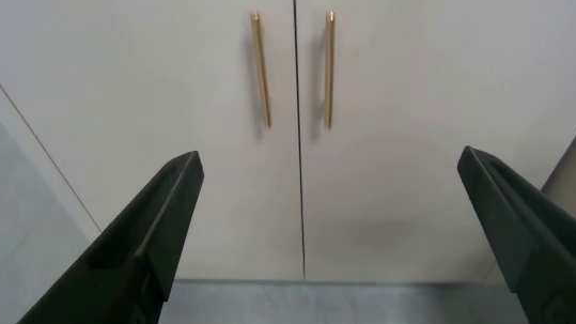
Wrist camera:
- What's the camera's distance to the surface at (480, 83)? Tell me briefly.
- 38.8 cm, roughly.
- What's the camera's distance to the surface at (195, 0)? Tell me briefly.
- 34.5 cm, roughly.
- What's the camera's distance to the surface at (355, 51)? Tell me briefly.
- 36.9 cm, roughly.
